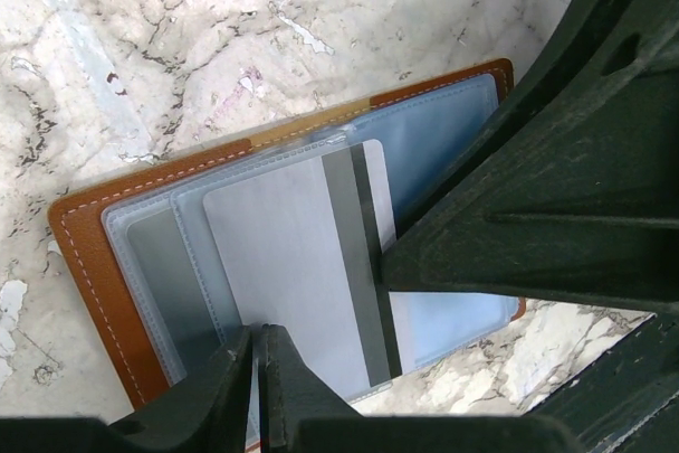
how far sideways is the card holder at x=135, y=330 from the tool tip
Roughly 0.035 meters to the left for the card holder at x=135, y=330.
